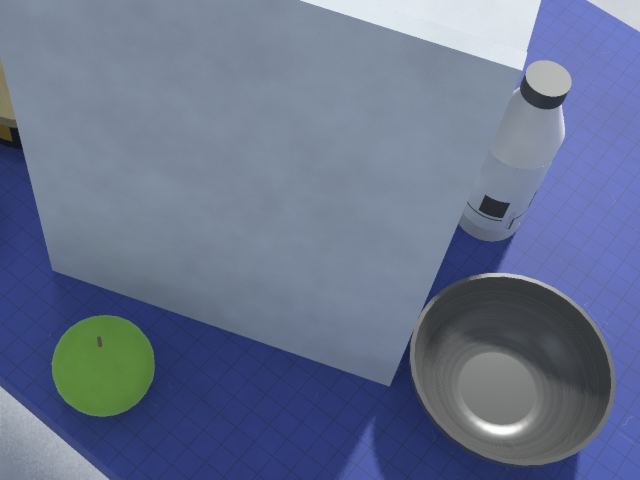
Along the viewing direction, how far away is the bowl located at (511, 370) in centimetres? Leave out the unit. 69.5
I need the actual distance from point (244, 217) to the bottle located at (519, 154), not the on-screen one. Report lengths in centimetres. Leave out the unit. 20.5
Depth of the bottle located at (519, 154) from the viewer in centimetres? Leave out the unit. 66.3
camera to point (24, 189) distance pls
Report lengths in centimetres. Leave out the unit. 73.4
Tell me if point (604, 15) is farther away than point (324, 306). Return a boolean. True
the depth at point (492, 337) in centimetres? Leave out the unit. 70.6
